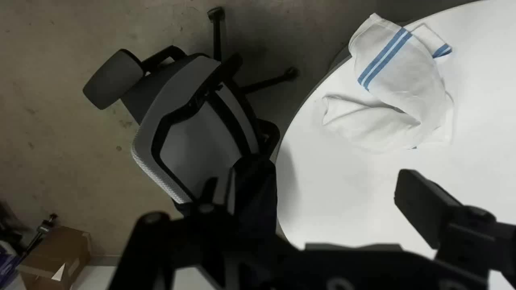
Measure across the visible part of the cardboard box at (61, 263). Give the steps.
Real span ≈ 41.7 cm
Endpoints: (36, 246), (78, 275)
Apparent span = √((78 − 36)² + (275 − 246)²) = 51 px
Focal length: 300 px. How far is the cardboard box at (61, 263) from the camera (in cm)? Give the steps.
Depth = focal length × real span ÷ apparent span = 300 × 41.7 ÷ 51 = 245.3 cm
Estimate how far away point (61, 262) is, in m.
2.297
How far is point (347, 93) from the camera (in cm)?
63.3
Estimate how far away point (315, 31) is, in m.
1.333
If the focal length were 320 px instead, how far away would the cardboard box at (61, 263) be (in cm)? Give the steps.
Depth = focal length × real span ÷ apparent span = 320 × 41.7 ÷ 51 = 261.6 cm
